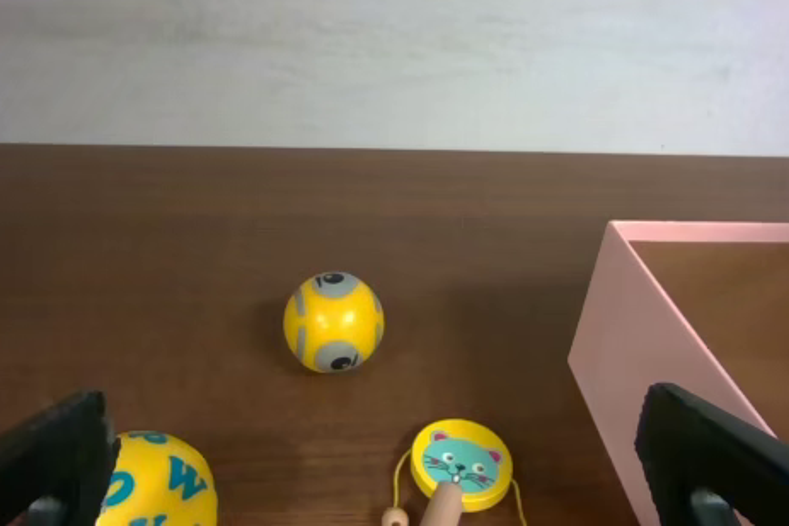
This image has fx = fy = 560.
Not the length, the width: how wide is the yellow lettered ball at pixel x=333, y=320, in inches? 2.3 in
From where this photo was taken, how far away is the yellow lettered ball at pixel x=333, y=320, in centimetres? 30.5 cm
